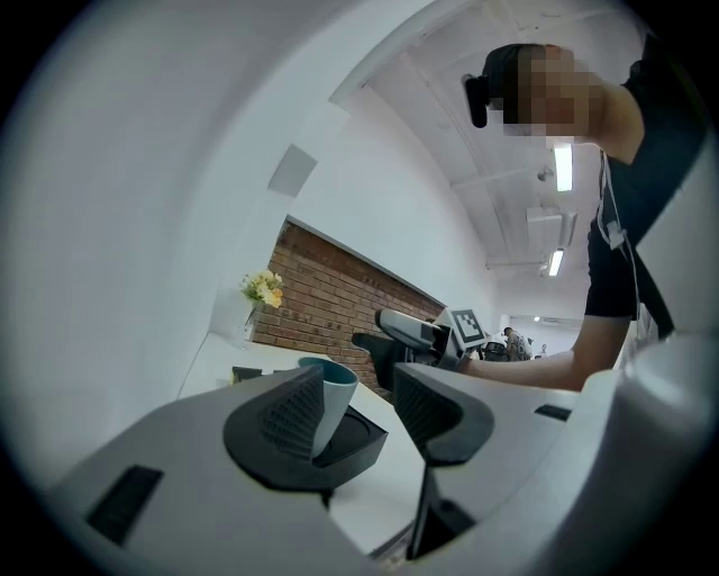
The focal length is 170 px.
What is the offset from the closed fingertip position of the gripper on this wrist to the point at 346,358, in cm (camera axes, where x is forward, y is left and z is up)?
(109.9, 9.9, -48.3)

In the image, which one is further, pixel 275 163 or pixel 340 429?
pixel 275 163

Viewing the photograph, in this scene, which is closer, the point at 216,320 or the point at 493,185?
the point at 216,320

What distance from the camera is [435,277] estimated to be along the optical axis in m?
1.681

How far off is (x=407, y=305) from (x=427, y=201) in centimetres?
107.5

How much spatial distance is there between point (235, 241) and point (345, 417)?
27.07 inches

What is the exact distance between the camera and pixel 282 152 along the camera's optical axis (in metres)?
0.556

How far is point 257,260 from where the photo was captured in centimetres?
67.4

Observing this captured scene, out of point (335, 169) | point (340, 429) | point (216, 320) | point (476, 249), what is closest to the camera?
point (340, 429)

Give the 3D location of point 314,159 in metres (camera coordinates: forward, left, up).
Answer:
(0.630, 0.197, 0.561)

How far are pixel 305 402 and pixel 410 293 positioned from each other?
166.3 centimetres

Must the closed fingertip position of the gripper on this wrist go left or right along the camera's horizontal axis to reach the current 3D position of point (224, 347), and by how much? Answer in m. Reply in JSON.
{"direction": "left", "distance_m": 0.501}

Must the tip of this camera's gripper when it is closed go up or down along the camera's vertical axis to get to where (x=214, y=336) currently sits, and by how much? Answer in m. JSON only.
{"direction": "down", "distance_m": 0.145}

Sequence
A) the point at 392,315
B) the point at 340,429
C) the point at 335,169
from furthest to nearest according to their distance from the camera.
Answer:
1. the point at 335,169
2. the point at 340,429
3. the point at 392,315

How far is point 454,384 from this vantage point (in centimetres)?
6.0

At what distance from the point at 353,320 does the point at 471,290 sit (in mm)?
2250

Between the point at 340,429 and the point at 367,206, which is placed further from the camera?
the point at 367,206

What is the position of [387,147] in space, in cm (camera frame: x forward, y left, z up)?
(117.8, -23.7, 116.5)

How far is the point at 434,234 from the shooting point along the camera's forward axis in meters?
1.641

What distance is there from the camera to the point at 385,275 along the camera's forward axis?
1418 mm

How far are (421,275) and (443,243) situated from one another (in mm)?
584

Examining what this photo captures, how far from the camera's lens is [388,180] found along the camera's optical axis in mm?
1200

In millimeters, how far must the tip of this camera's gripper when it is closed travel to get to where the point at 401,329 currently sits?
96

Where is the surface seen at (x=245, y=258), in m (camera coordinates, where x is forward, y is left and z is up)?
(0.636, 0.480, 0.121)

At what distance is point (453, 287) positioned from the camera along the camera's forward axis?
1.988 metres

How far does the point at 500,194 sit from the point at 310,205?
8.768ft

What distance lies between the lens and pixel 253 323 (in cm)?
60.1
